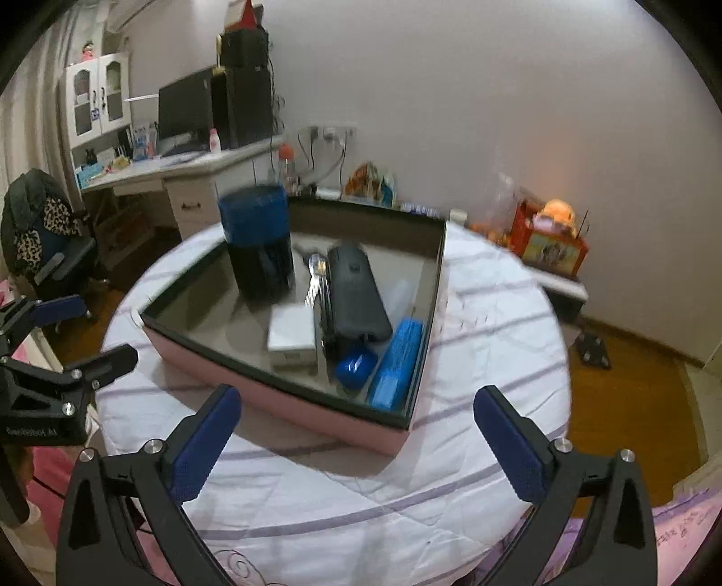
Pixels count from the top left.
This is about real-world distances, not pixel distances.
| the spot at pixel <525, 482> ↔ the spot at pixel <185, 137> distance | 188.8 cm |
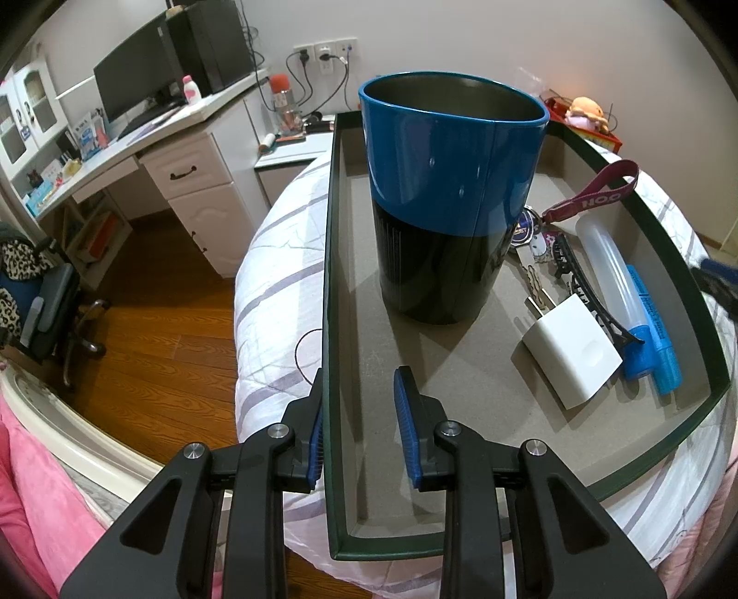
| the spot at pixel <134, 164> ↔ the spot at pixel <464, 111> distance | 100.5 cm |
